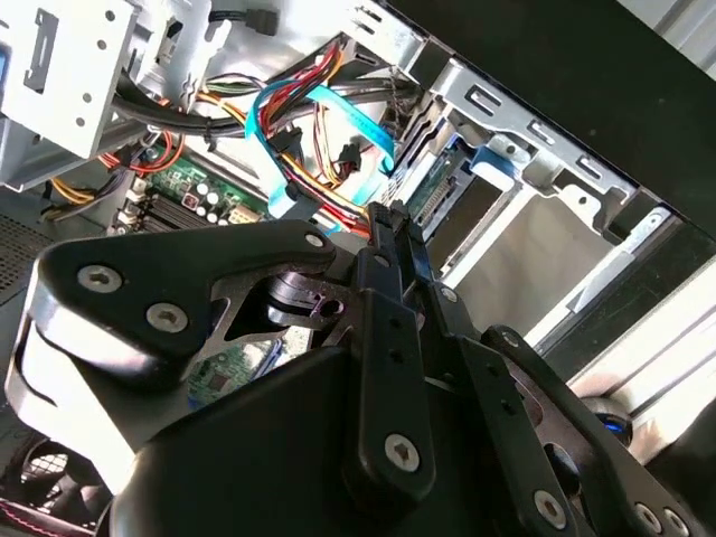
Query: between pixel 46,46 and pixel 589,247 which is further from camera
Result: pixel 589,247
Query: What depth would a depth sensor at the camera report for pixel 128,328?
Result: 2.7 inches
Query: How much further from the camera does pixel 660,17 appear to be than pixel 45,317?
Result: 8.1 inches
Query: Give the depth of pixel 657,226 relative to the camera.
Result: 6.4 inches
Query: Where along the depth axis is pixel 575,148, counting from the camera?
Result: 5.9 inches
